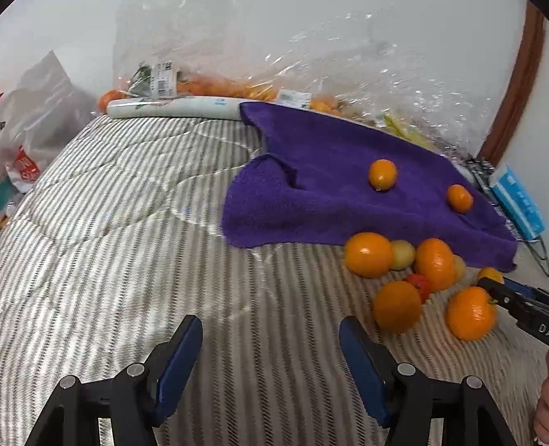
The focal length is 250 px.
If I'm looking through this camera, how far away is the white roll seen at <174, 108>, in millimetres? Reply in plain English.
Seen from the camera, the white roll seen at <174, 108> lies at a depth of 307 mm.
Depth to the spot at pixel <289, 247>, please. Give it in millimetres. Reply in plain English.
The estimated depth of the spot at pixel <289, 247> from the camera is 178 mm.
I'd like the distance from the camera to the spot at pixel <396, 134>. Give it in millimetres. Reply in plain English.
The spot at pixel <396, 134> has a depth from the camera of 386 mm.
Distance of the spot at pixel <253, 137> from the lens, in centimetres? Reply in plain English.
The estimated depth of the spot at pixel <253, 137> from the camera is 30.3 cm.
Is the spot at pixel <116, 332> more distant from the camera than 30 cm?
No
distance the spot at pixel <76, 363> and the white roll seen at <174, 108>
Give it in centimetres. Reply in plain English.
The direct distance between the spot at pixel <76, 363> and the white roll seen at <174, 108> works out to 32.4 cm.
